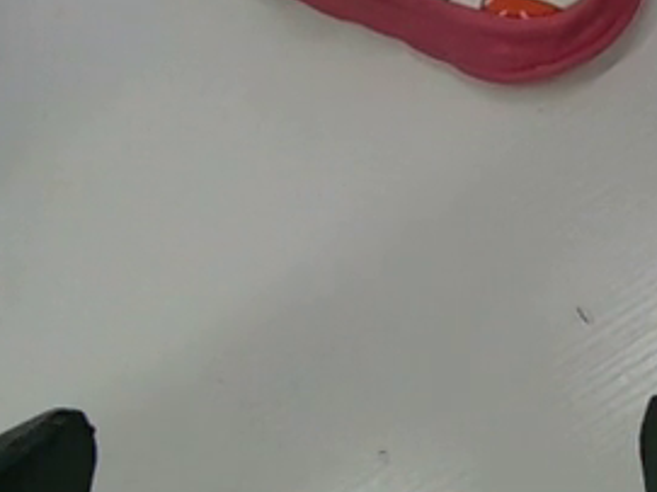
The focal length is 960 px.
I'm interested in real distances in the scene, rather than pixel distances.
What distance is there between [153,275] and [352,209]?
0.092 metres

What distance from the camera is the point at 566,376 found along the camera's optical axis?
34.1 centimetres

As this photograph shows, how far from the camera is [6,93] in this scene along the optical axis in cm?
46.7

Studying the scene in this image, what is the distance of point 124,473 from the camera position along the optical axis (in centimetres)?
39.5

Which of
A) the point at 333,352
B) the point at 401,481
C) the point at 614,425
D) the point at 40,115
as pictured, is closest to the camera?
the point at 614,425

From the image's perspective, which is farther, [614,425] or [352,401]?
[352,401]

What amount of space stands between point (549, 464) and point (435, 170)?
0.122m

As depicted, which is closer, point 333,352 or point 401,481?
point 401,481

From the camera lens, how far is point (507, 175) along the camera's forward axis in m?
0.368

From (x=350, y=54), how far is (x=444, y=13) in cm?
6.0

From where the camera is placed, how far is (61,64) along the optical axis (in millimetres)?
460

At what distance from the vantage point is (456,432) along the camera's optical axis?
1.148ft

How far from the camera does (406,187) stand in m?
0.382

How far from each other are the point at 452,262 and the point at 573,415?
0.243ft

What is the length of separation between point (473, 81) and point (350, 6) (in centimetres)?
5.8

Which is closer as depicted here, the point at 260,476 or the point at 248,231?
the point at 260,476

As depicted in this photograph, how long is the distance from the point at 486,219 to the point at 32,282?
0.672ft

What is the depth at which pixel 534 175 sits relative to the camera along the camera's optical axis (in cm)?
36.4

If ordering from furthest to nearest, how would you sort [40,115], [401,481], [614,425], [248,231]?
[40,115], [248,231], [401,481], [614,425]

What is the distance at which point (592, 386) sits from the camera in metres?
0.337

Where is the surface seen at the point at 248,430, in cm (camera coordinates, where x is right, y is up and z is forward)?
(-3.1, -7.3, 38.0)

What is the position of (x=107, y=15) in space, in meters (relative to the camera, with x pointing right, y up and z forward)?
(-0.101, 0.106, 0.457)

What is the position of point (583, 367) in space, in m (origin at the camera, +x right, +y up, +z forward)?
(0.092, -0.044, 0.340)
